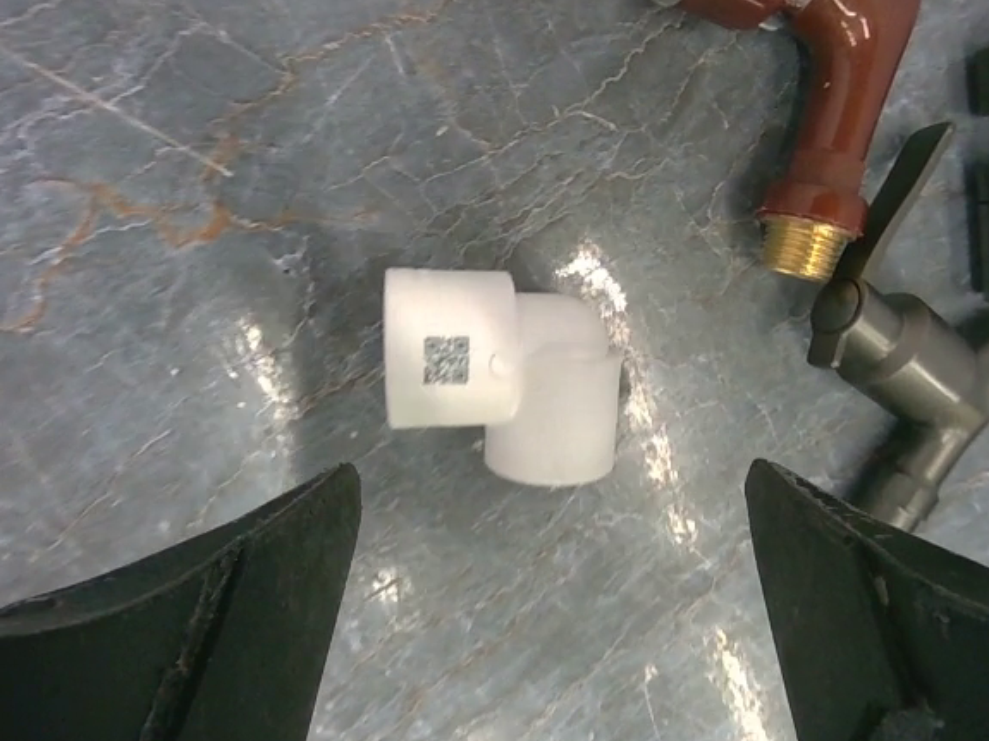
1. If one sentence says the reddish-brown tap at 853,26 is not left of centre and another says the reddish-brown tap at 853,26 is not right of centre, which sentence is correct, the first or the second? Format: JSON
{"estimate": "the first"}
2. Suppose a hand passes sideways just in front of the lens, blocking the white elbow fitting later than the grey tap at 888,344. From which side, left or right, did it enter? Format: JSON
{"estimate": "right"}
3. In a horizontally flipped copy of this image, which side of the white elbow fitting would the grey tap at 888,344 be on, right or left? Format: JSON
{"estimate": "left"}
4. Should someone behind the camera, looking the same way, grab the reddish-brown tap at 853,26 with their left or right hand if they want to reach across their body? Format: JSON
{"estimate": "left"}
